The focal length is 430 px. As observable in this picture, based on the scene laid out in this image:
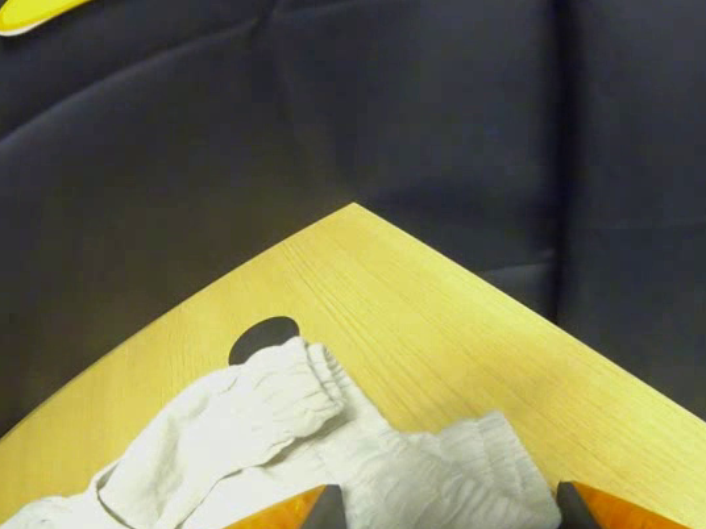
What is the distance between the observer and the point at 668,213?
1.104 feet

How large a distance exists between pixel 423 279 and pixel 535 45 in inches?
11.58

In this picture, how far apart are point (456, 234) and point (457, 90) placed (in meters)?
0.18

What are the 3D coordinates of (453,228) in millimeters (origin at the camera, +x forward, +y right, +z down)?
(458, 111, -47)

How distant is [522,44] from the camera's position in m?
0.34

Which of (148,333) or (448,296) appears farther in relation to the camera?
(148,333)

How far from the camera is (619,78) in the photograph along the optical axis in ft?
0.98

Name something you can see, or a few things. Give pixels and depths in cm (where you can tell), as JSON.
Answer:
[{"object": "trousers", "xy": [389, 487]}, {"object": "desk", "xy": [441, 316], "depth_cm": 24.2}]

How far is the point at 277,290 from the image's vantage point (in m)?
0.33

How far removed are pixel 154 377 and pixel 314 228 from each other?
20.8 centimetres

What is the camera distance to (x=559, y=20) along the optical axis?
309mm

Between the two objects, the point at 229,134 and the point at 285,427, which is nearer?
the point at 285,427

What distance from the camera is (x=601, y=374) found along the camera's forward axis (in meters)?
0.16

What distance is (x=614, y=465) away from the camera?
0.12 metres

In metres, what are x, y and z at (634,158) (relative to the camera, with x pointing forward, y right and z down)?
(0.332, 0.263, -0.128)

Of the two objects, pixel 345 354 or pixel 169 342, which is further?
pixel 169 342

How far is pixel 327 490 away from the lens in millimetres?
132

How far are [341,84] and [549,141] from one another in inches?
8.87
